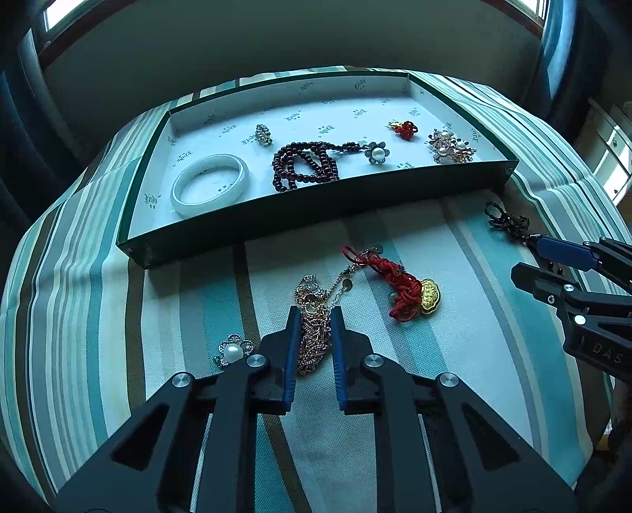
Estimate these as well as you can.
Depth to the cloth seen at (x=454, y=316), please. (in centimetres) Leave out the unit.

12.6

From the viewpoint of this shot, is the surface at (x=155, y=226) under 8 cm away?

no

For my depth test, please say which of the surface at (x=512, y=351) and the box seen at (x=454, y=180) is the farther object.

box seen at (x=454, y=180)

